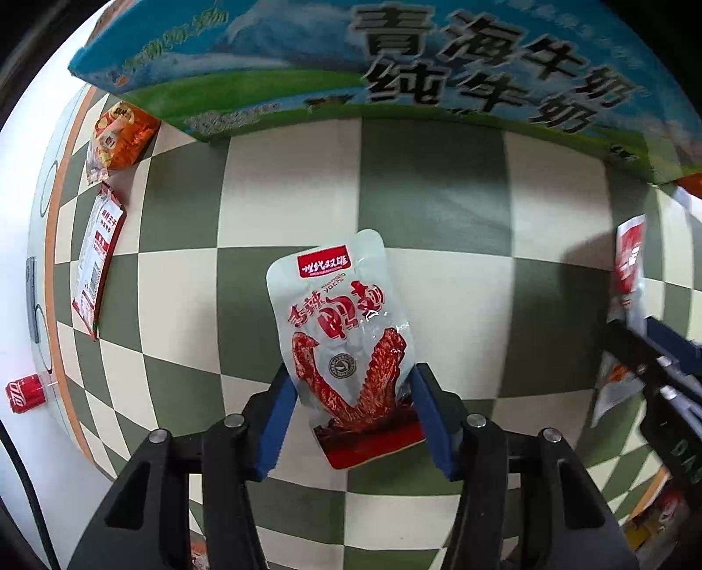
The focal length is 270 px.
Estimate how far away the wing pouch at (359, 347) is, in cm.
10.5
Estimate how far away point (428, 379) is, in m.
0.097
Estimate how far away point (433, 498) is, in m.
0.120
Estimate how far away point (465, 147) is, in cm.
11.0
